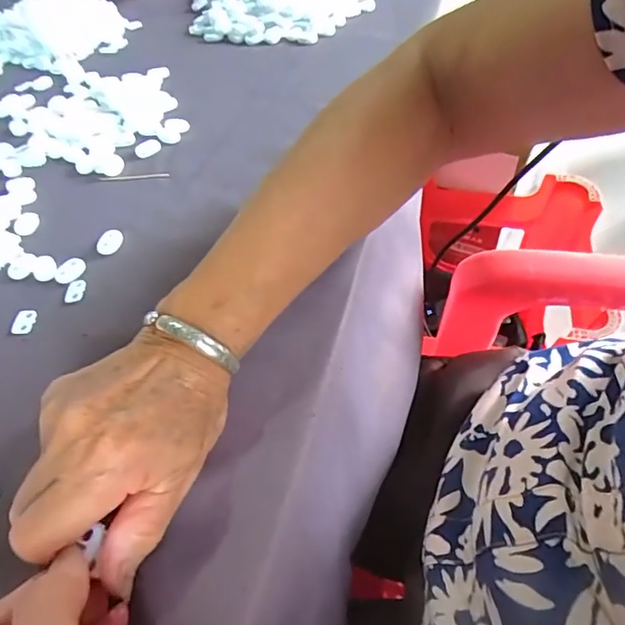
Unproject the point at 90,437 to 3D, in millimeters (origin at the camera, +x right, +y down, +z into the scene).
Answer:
(-93, 52, 209)

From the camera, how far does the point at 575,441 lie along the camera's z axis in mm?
245

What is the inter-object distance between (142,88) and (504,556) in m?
0.51

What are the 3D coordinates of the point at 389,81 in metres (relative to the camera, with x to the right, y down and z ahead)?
(0.043, -0.130, 0.281)

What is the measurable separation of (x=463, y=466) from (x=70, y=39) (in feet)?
2.00

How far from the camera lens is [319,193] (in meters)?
0.28

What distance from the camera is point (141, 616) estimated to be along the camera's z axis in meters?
0.22

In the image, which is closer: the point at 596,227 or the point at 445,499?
the point at 445,499

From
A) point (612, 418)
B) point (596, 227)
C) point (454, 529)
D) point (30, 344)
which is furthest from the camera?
point (596, 227)

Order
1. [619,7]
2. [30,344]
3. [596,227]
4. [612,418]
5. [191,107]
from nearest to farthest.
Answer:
[619,7], [612,418], [30,344], [191,107], [596,227]

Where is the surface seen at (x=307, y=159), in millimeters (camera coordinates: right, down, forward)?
(-3, -86, 279)

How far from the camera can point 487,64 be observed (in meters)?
0.26

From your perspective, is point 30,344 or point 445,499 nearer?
point 445,499

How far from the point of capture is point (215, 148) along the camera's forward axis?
0.45 metres

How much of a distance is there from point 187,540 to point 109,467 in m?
0.06

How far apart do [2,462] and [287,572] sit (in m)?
0.16

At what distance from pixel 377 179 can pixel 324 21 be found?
1.269 ft

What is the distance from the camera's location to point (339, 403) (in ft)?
0.97

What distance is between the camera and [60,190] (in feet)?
1.38

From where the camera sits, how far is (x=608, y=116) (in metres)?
0.25

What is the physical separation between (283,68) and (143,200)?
241mm

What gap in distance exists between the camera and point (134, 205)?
0.40 meters

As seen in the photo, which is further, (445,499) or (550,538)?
(445,499)
